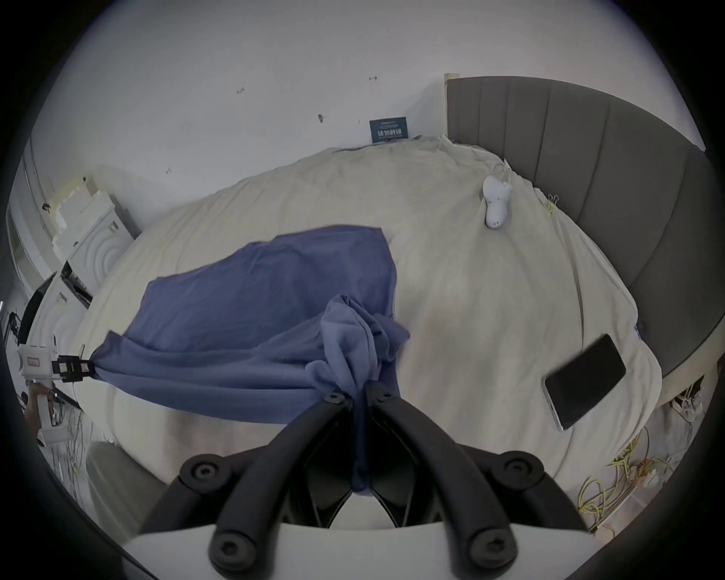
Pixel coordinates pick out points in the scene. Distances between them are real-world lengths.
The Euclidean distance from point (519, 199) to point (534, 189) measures 6 centimetres.
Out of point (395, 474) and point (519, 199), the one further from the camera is point (519, 199).
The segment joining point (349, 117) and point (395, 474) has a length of 116 centimetres.
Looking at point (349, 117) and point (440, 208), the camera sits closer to point (440, 208).
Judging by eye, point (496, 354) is 20 centimetres from the camera.
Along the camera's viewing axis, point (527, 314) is 22 centimetres out.
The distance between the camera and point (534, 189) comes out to 34 centimetres.
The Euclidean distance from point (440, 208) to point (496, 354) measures 28 centimetres.
